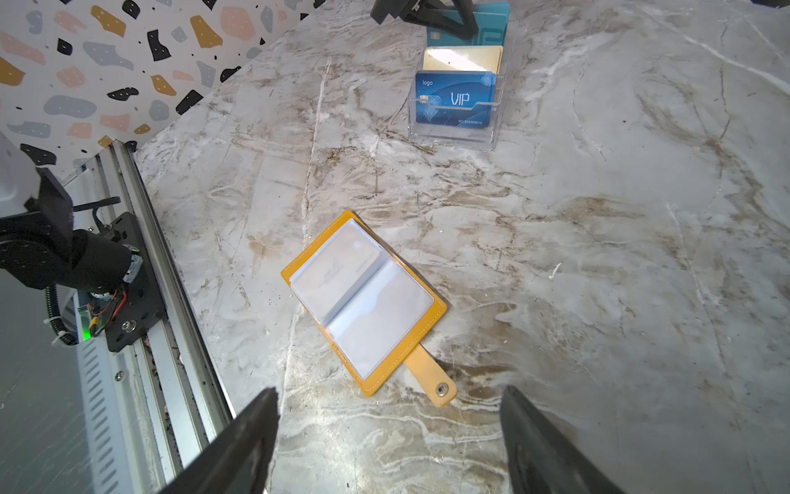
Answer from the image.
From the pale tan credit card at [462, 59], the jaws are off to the left as seen in the photo.
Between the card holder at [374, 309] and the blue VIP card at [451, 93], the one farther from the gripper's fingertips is the blue VIP card.
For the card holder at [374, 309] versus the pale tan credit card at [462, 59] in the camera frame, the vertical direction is down.
